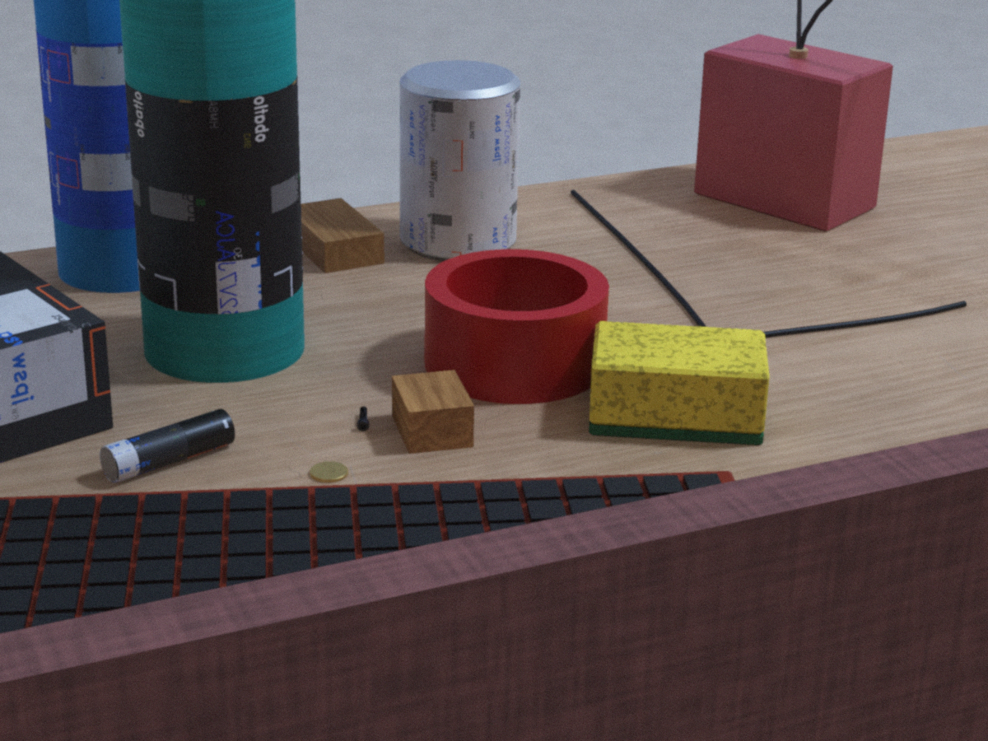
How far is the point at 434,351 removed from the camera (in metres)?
0.947

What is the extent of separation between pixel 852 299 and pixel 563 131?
2306 millimetres

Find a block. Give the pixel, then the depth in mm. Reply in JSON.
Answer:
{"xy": [432, 412], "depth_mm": 873}

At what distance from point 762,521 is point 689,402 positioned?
1.332 feet

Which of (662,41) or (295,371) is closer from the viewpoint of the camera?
(295,371)

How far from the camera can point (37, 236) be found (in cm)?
279.6

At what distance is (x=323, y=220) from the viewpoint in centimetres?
111.2

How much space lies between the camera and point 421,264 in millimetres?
1103

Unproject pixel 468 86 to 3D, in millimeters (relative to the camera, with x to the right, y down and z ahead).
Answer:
(-16, -170, 1068)

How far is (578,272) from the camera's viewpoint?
38.24 inches

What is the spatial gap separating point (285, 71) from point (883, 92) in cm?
45.1

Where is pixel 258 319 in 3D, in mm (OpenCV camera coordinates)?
(-124, -27, 939)

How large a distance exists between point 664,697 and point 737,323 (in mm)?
559

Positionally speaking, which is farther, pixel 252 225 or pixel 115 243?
pixel 115 243

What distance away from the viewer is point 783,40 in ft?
3.973

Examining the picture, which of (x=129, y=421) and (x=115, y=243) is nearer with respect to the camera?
(x=129, y=421)

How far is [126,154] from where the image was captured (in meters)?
1.019

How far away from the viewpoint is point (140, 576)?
0.741 metres
